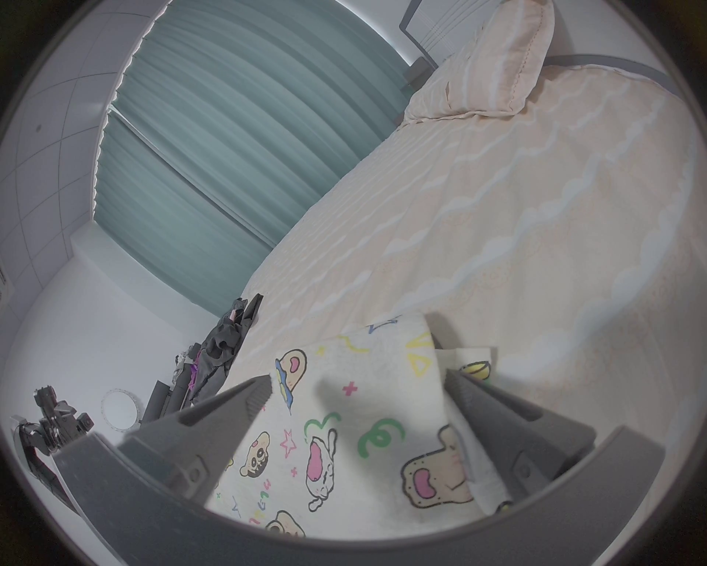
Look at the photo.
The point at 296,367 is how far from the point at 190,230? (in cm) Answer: 214.3 centimeters
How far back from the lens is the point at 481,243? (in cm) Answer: 12.7 centimeters
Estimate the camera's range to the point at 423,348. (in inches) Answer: 3.5 inches
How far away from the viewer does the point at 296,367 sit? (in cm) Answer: 11.5 centimeters
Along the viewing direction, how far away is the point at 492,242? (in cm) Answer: 12.0 centimeters
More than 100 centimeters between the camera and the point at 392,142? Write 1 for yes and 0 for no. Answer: 0
